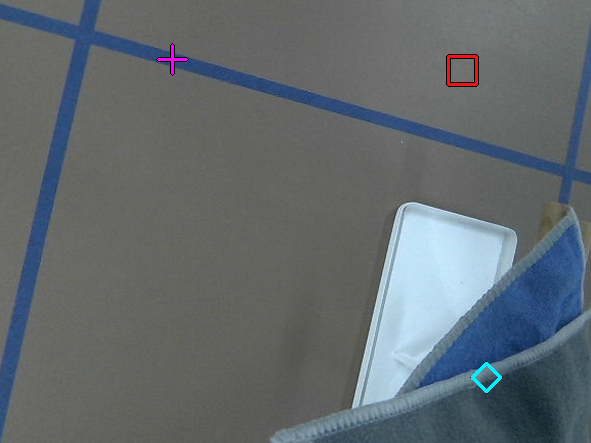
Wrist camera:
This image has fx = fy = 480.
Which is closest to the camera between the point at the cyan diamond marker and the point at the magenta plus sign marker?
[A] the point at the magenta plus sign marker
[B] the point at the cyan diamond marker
[B]
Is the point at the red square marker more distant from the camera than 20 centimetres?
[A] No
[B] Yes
[B]
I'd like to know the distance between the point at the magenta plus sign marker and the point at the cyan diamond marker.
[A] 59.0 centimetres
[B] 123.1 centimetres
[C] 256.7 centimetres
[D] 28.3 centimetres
[D]
